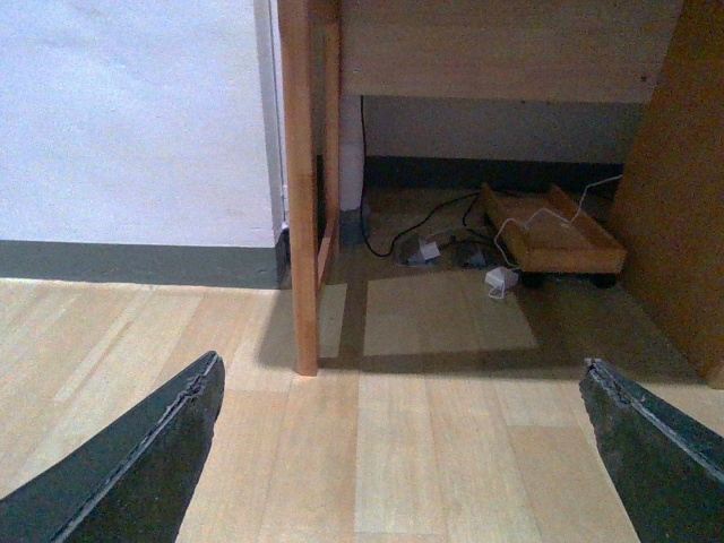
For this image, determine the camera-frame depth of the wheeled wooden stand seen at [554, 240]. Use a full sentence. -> The scene depth at the wheeled wooden stand seen at [554, 240] is 116.3 cm.
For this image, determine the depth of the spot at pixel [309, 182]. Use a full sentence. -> The scene depth at the spot at pixel [309, 182] is 63.4 cm.
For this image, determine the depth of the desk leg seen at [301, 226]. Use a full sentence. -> The scene depth at the desk leg seen at [301, 226] is 66.2 cm.
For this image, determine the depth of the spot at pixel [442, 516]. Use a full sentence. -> The scene depth at the spot at pixel [442, 516] is 59.1 cm.
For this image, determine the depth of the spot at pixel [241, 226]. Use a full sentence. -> The scene depth at the spot at pixel [241, 226] is 103.5 cm.
